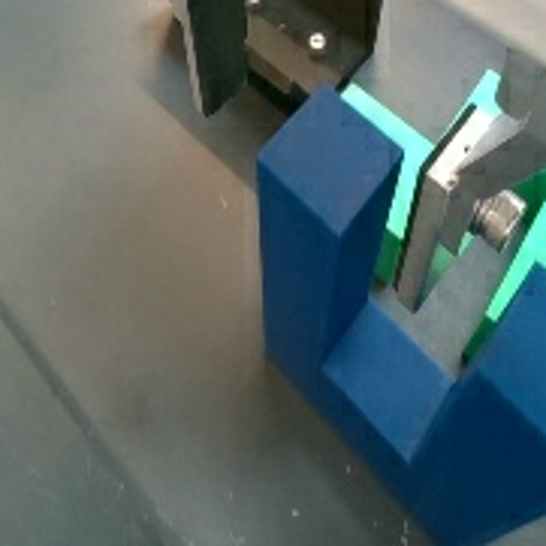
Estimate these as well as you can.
(1) Less than 5.4 cm from the camera: is that where the spot at (493, 378) is?
Solution: no
(2) Estimate the distance from the camera to the spot at (146, 363). Answer in cm.
Solution: 21.4 cm
(3) Please report the distance between the lens and the spot at (55, 161). Answer in cm.
Solution: 26.0 cm
(4) The spot at (64, 472) is how far from the camera in cm?
Solution: 17.4 cm
(5) I'm checking: the spot at (176, 508) further than 9 cm from the camera?
Solution: yes
(6) In three-dimensional space, how far apart are the spot at (55, 161) and the spot at (487, 354) in cm?
Solution: 23.5 cm
